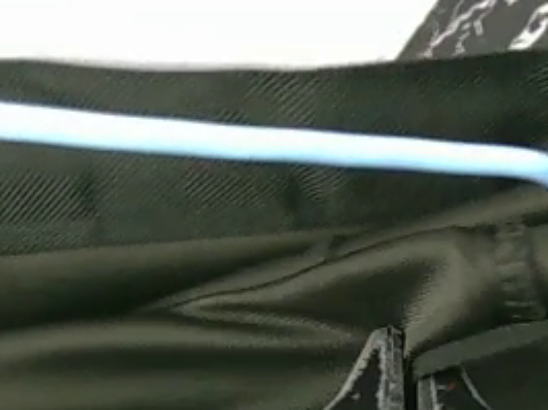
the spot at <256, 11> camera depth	69.2cm.
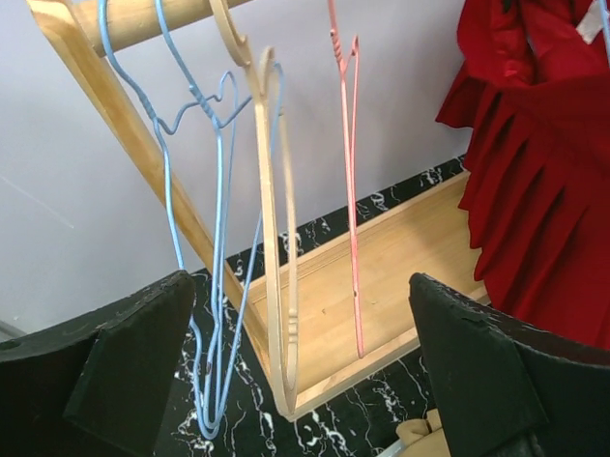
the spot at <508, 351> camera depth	7.3cm.
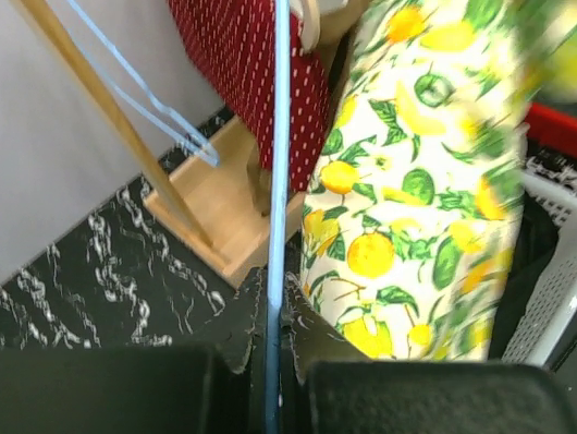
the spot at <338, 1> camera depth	59.7cm.
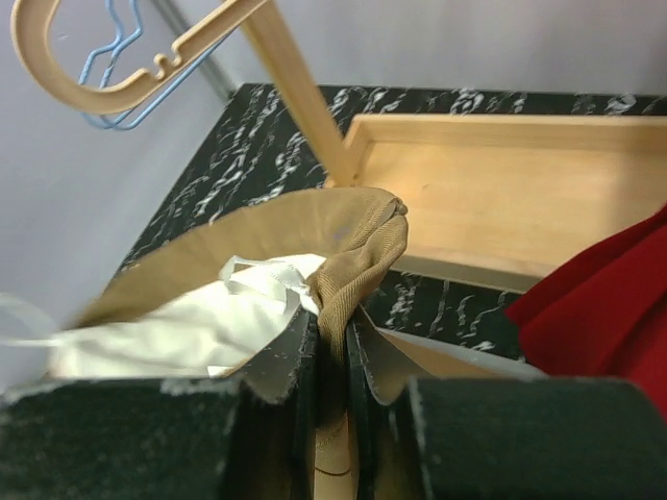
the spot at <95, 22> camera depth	68.3cm.
